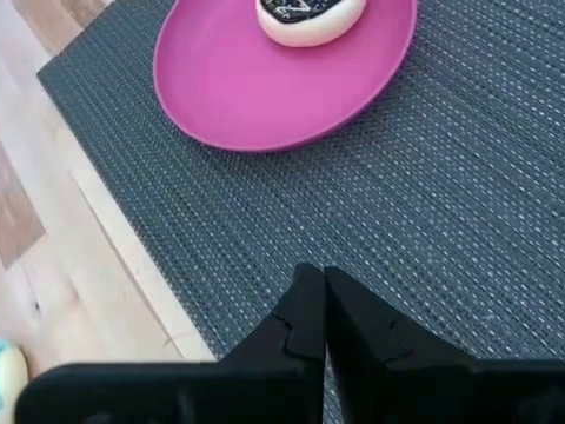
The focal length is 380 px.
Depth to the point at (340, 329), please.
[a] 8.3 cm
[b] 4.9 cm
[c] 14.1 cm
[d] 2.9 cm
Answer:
[a]
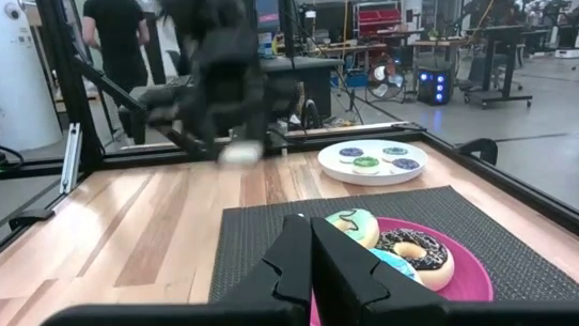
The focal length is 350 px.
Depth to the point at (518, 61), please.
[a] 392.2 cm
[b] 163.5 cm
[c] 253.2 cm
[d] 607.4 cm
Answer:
[a]
